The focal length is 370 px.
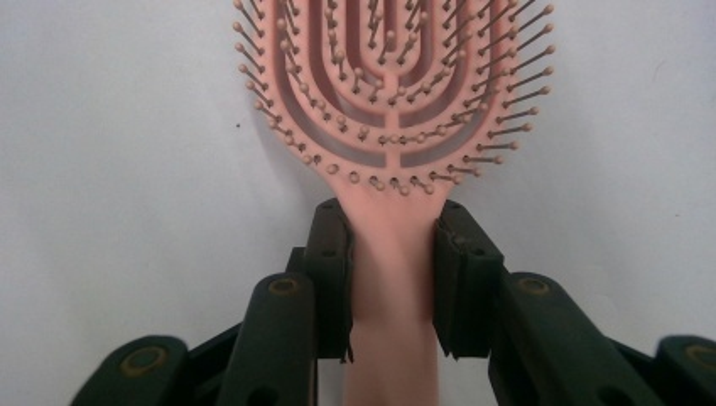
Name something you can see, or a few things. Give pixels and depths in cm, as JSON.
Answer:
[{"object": "hairbrush", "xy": [392, 102], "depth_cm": 7.8}]

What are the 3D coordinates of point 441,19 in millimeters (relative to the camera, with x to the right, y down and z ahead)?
(18, -39, 77)

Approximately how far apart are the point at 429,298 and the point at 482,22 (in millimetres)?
62

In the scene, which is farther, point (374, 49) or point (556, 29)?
point (556, 29)

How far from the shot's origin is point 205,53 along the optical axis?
10.5 cm

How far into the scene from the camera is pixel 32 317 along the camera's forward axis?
11.2 centimetres

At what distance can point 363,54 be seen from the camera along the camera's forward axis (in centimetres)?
7.8

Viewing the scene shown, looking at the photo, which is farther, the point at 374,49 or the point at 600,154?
the point at 600,154

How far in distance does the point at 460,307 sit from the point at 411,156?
3.3 cm

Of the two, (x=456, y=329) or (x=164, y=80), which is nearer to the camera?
(x=456, y=329)

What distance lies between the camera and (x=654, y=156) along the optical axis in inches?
4.48

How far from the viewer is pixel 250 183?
0.360 feet

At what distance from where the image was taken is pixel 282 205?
0.111 meters

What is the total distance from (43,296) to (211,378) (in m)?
0.086

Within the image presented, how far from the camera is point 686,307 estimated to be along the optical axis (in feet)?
0.394

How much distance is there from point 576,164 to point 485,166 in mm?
30

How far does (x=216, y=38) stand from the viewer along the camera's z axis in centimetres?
10.4

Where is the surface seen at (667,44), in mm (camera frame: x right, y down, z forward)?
(94, -48, 110)
